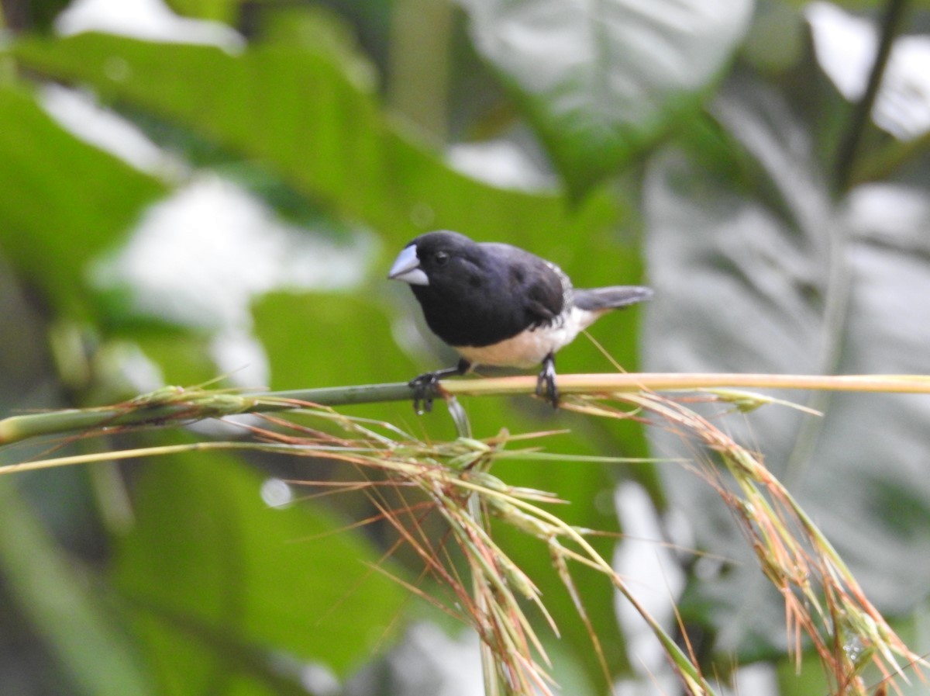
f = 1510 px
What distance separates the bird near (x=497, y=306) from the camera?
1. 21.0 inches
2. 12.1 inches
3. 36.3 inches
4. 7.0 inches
1
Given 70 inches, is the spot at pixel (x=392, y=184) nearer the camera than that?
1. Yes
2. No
1
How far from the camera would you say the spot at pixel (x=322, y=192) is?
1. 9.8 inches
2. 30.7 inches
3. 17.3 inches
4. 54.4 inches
2
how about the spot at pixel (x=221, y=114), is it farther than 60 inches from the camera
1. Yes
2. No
2
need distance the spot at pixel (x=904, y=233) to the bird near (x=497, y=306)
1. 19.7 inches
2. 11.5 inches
2
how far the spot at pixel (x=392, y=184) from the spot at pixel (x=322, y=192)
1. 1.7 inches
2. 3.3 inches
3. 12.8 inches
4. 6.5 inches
1
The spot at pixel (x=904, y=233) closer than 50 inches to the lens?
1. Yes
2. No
1
